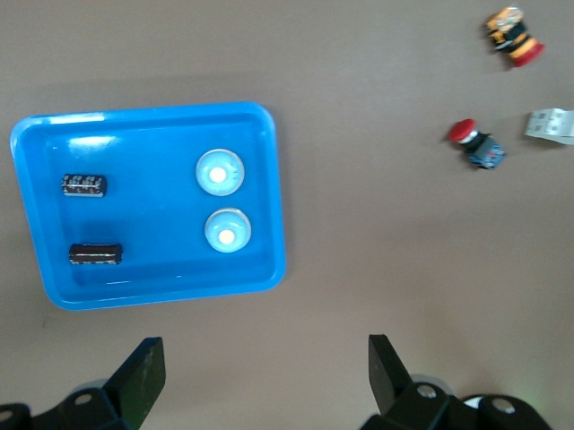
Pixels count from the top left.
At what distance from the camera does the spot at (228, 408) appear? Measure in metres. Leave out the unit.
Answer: 0.578
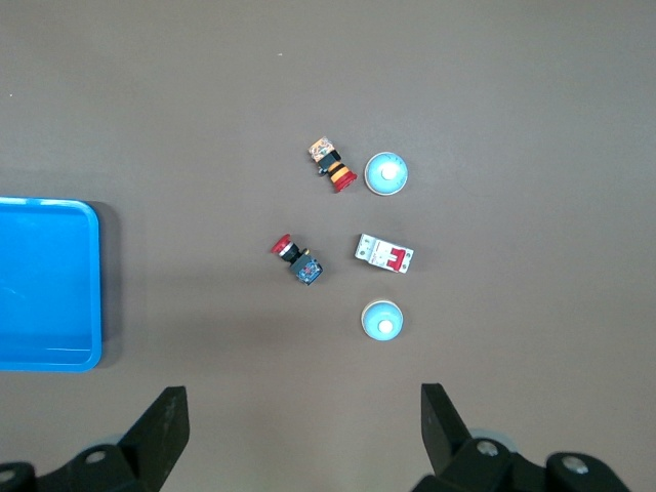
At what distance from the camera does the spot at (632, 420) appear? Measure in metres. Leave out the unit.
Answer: 0.653
